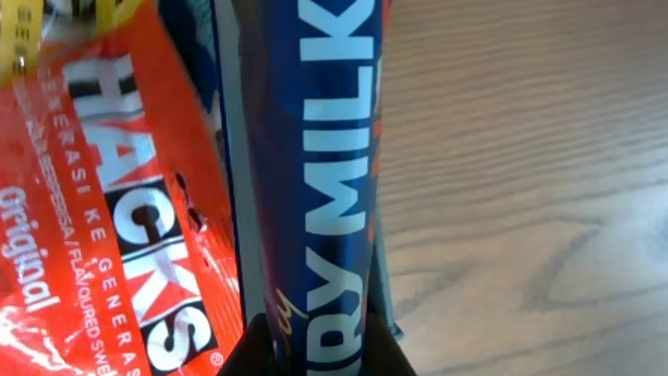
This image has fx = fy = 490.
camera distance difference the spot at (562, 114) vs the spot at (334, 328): 18.7cm.
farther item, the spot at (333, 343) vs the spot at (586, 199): The spot at (586, 199).
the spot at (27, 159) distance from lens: 11.5cm.
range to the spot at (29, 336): 11.7cm.
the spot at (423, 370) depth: 27.3cm.
